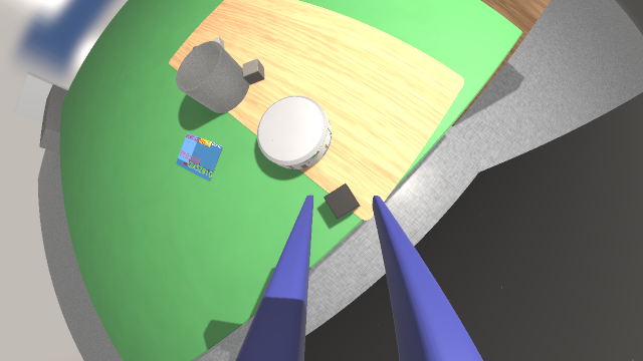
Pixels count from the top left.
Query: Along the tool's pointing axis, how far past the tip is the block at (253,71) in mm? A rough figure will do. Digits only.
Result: 224
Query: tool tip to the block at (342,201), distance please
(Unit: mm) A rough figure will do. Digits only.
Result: 117
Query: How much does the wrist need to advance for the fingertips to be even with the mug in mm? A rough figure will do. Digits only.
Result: 183
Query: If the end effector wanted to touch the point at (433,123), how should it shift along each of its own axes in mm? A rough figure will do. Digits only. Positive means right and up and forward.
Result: 121, 1, 155
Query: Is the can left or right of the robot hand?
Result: left
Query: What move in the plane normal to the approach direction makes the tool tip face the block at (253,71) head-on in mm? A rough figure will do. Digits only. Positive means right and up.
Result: -109, 54
